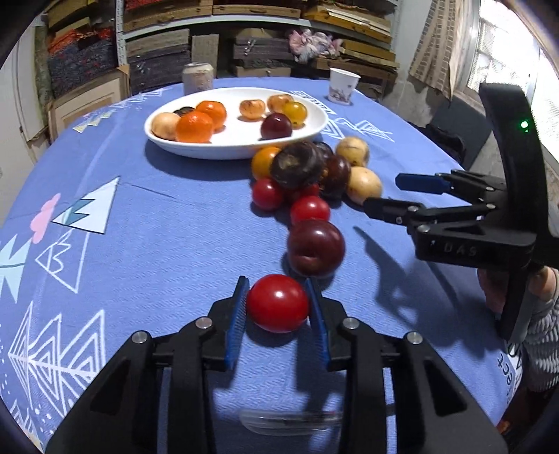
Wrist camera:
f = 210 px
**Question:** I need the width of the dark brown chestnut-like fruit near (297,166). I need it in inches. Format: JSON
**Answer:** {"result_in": 1.7}

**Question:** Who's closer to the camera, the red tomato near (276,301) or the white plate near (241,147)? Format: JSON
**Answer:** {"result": "red tomato"}

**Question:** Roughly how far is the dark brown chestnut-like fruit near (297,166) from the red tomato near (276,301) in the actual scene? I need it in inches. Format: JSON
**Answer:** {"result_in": 3.9}

